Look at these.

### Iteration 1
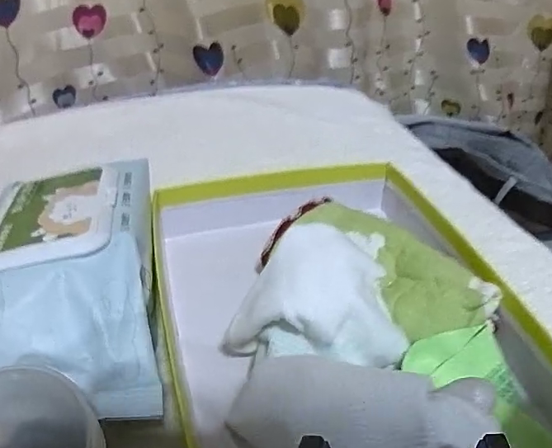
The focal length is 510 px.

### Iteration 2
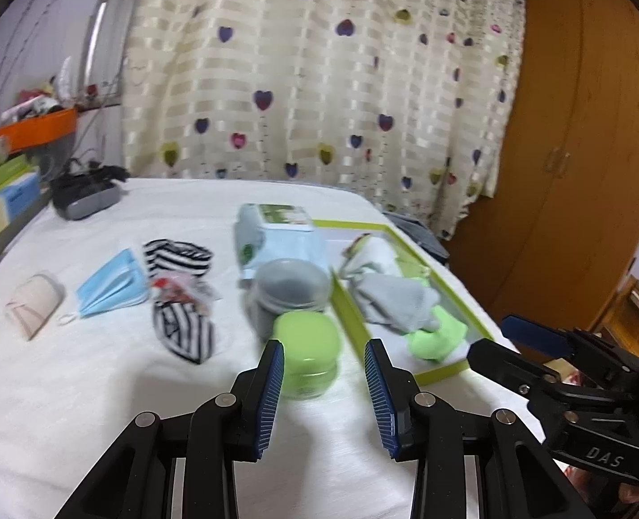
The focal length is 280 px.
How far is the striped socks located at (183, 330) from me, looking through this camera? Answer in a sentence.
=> Looking through the camera, the striped socks located at (183, 330) are about 8.2 inches away.
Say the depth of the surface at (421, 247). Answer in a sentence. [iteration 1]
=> Looking through the camera, the surface at (421, 247) is about 9.5 inches away.
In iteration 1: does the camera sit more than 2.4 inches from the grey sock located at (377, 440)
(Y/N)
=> Y
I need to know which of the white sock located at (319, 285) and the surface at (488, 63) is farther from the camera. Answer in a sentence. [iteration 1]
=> Between the surface at (488, 63) and the white sock located at (319, 285), the one that lies farther from the camera is the surface at (488, 63).
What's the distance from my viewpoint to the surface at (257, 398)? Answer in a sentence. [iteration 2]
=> The distance between the lens and the surface at (257, 398) is 3.1 inches.
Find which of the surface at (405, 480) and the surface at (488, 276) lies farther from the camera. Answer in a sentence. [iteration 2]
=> Of the surface at (405, 480) and the surface at (488, 276), the more remote from the camera is the surface at (488, 276).
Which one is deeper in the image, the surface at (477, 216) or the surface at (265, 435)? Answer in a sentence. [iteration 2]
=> Comparing the surface at (265, 435) with the surface at (477, 216), the object at greater depth is the surface at (477, 216).
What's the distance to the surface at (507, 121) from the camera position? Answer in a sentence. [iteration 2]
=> The surface at (507, 121) lies at roughly 32.1 inches from the camera.
